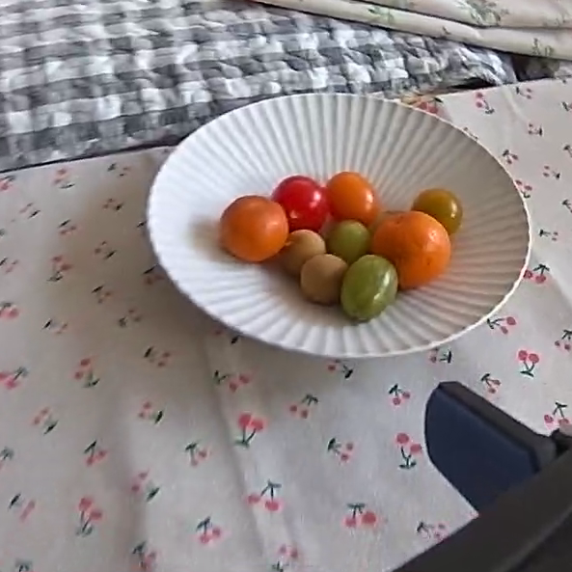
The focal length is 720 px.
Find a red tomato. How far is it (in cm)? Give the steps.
Pixel: (301, 202)
Edge pixels: (289, 177), (319, 229)
Apparent span = √((319 − 289)² + (229 − 177)²) = 60 px
Physical span ≈ 3.4 cm
Depth = focal length × physical span / apparent span = 720 × 3.4 / 60 = 40.8 cm
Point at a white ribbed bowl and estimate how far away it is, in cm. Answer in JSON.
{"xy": [484, 187], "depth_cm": 40.1}
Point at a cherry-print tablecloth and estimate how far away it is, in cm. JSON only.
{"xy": [108, 419], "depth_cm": 34.2}
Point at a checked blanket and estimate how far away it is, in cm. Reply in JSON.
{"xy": [12, 52], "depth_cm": 50.1}
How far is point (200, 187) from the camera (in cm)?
42.2
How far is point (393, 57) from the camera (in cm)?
51.4
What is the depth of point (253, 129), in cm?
45.3
